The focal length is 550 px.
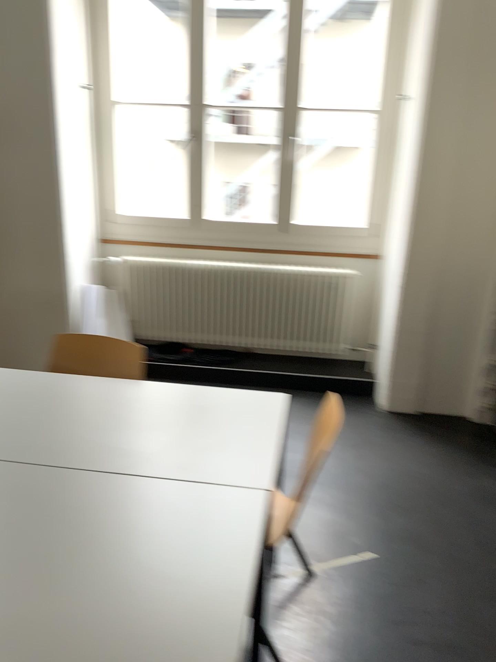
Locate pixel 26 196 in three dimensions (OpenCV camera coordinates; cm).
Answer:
(-135, -77, 336)

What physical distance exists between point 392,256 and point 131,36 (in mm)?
2202

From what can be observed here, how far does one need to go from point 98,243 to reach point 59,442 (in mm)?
2280

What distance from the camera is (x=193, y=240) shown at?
3.90 metres

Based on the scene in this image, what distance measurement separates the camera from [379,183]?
3508 mm

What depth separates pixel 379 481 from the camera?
2.77 metres

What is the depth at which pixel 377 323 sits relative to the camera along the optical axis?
11.7 feet

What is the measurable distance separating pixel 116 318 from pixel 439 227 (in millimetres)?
2174

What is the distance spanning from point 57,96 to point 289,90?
4.73 ft

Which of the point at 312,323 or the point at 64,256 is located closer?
the point at 64,256

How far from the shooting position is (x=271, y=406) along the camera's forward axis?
1901mm

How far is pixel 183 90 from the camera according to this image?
11.7 feet

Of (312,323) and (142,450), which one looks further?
(312,323)

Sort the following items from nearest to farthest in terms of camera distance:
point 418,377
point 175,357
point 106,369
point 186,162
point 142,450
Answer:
point 142,450 → point 106,369 → point 418,377 → point 186,162 → point 175,357

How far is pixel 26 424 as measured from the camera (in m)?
1.72

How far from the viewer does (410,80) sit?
10.6 feet

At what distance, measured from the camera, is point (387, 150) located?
3396 mm

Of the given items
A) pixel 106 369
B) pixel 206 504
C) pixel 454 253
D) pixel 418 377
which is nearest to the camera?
pixel 206 504

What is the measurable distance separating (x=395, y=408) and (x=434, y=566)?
1.39 metres

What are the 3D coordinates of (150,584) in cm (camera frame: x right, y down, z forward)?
(-20, 53, 112)

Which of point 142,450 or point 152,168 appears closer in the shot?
point 142,450

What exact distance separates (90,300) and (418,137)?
2272 mm

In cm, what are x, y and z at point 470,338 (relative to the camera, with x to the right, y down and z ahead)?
(134, 9, 330)
